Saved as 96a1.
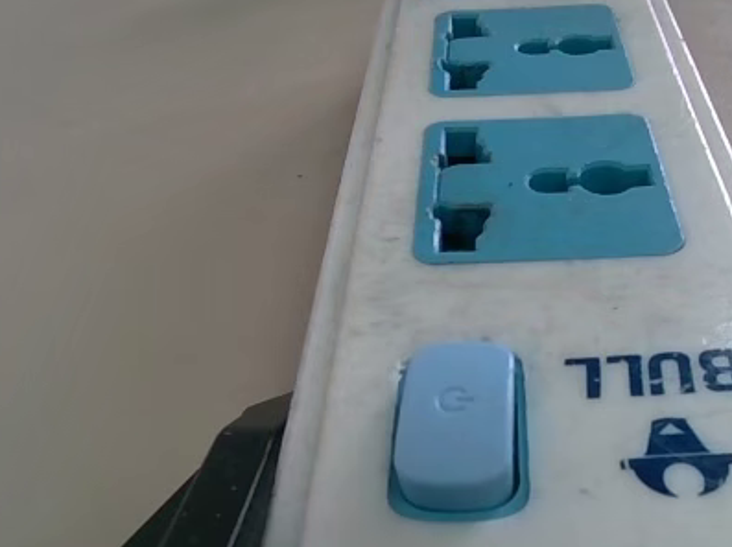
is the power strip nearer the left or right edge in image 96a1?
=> right
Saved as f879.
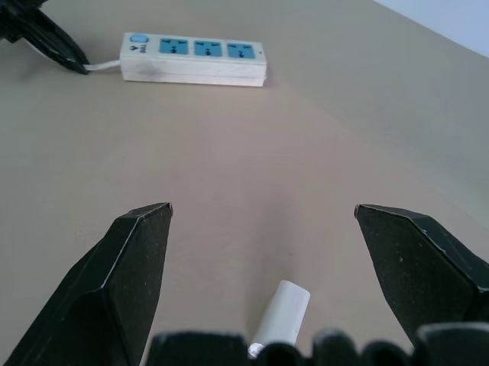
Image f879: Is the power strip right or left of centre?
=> left
